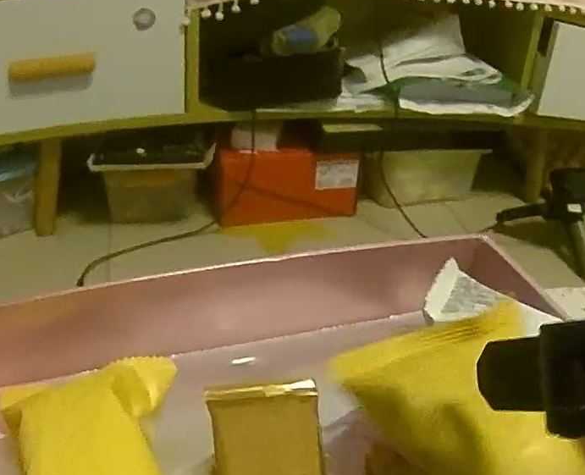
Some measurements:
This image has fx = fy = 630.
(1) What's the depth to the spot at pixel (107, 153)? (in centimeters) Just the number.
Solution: 92.4
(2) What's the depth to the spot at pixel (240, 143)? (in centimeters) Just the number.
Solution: 97.3
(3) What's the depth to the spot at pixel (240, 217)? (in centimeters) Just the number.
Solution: 101.5
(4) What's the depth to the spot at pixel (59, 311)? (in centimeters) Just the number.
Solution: 25.2
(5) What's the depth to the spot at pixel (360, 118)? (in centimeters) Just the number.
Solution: 97.6
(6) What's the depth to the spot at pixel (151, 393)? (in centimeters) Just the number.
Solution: 21.8
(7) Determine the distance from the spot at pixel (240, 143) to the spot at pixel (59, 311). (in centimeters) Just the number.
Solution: 74.2
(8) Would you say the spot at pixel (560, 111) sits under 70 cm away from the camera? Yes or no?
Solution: no
